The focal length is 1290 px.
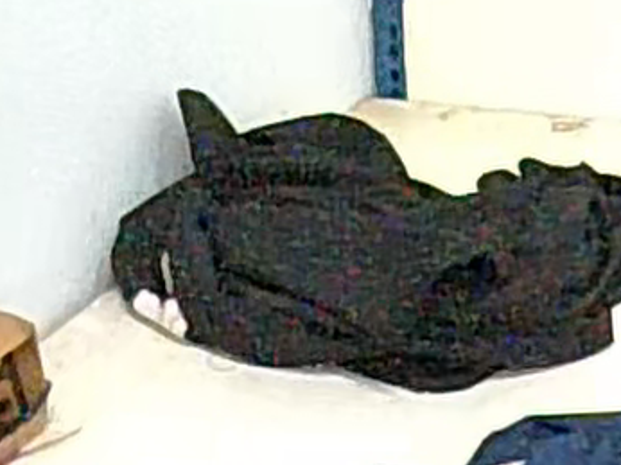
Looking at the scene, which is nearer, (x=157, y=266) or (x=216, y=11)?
(x=157, y=266)

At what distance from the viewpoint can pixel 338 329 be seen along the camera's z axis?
902 millimetres

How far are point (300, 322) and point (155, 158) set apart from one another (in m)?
0.218

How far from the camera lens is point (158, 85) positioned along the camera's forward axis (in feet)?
3.414

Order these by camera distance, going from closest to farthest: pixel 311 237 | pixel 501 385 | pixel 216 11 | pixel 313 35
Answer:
1. pixel 501 385
2. pixel 311 237
3. pixel 216 11
4. pixel 313 35

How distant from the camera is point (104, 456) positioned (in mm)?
803

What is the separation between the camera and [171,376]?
34.77 inches

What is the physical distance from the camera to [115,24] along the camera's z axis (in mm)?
1011

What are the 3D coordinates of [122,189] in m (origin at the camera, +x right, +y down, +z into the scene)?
(-0.148, -0.034, 1.014)

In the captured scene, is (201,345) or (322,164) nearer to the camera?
(201,345)

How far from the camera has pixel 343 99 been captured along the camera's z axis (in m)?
1.272

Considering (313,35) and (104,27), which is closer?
(104,27)

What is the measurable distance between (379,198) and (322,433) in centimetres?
24.1

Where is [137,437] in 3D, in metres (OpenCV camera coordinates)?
(-0.110, 0.130, 0.818)

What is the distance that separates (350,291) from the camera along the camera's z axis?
916mm

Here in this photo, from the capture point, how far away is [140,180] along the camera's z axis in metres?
1.027

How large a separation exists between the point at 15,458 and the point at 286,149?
35.3cm

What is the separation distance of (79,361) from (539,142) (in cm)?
50.7

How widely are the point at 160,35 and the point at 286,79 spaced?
174 mm

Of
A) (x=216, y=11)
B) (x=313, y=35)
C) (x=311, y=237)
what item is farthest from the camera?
(x=313, y=35)

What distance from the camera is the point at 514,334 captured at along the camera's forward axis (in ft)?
2.942

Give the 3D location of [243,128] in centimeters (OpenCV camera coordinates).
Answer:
(-5.6, -8.7, 107.8)

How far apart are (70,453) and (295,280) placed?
0.680 feet
